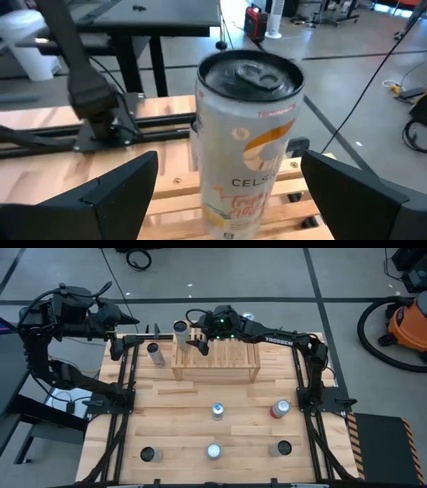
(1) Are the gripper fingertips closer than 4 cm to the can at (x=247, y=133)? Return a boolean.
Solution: true
